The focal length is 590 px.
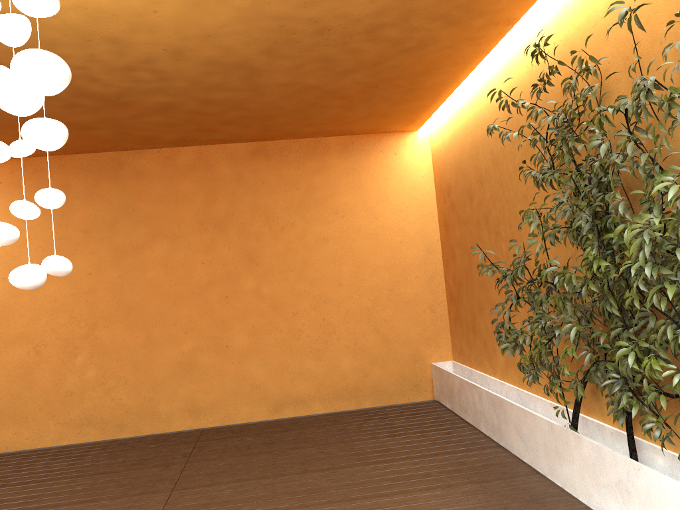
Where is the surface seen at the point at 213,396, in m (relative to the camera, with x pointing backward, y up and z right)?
(-6.23, -1.50, -1.34)

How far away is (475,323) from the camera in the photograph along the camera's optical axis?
567 cm

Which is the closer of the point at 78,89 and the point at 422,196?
the point at 78,89

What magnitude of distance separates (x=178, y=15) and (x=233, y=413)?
165 inches

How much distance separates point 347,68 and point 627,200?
2.29m

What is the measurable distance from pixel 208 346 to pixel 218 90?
110 inches

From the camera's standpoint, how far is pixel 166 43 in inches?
146

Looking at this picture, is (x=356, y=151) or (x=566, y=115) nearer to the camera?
(x=566, y=115)

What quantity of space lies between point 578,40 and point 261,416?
468cm

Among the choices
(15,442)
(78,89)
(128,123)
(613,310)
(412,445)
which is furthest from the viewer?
(15,442)

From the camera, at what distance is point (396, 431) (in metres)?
5.26

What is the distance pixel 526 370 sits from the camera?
141 inches

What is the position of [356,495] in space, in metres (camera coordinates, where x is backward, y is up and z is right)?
(-3.81, -1.56, 0.11)

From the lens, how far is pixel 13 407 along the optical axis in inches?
237

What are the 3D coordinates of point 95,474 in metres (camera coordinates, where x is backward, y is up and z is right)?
(-4.85, -1.81, -2.02)

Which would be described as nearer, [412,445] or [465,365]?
[412,445]

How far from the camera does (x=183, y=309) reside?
625cm

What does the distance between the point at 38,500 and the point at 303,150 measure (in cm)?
408

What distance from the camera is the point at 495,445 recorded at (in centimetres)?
457

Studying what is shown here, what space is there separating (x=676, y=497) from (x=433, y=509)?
1370mm

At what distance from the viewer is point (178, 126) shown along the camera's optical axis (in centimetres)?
556

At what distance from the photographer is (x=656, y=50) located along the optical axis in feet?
9.11

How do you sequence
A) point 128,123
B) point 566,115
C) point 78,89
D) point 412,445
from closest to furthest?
point 566,115 < point 78,89 < point 412,445 < point 128,123
